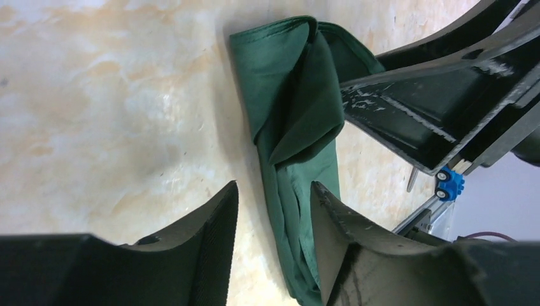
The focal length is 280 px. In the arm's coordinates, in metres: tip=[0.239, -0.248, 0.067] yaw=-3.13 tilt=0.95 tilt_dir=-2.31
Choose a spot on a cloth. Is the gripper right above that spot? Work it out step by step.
Cloth: pixel (297, 55)
Where the gripper would land: (219, 168)
Offset right in the picture: about 0.044 m
Offset up in the picture: about 0.074 m
Picture right, in the arm's axes = (cos(yaw), sin(yaw)) = (cos(-3.13), sin(-3.13)) = (-1.000, -0.012)
Picture up, in the arm's axes = (-sin(yaw), cos(yaw)) = (0.012, -1.000)
Move = offset right * picture right + offset up * picture up = 0.044 * (-1.000, -0.012) + 0.074 * (0.012, -1.000) = (-0.043, -0.075) m
New position = tip + move = (0.239, -0.248) + (-0.043, -0.075) = (0.196, -0.323) m
Distance to move = sqrt((-0.043)^2 + (-0.075)^2) = 0.086 m
Lined up (within 0.02 m)? 0.086 >= 0.02, so no
